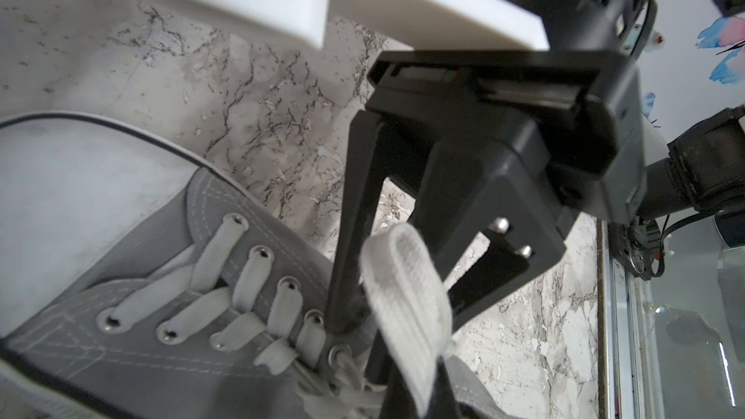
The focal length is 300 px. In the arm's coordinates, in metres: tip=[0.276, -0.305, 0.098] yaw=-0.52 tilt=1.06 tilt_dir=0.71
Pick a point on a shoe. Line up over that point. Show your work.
Shoe: at (155, 295)
Where the gripper would land: (332, 370)
Offset right in the picture: about -0.077 m
Offset up in the picture: about 0.020 m
Picture right, in the arm's axes = (cos(yaw), sin(yaw)) = (cos(-0.52), sin(-0.52)) = (0.868, -0.497)
Picture up, in the arm's axes = (-sin(yaw), cos(yaw)) = (0.497, 0.868)
Move = offset right * picture right + offset up * picture up = -0.077 * (0.868, -0.497) + 0.020 * (0.497, 0.868) = (-0.057, 0.056) m
Goal = tip + move = (0.276, -0.305) + (-0.057, 0.056) = (0.219, -0.249) m
Distance to move = sqrt((-0.057)^2 + 0.056^2) = 0.080 m
Lined up before moving (within 0.02 m)? 0.080 >= 0.02, so no
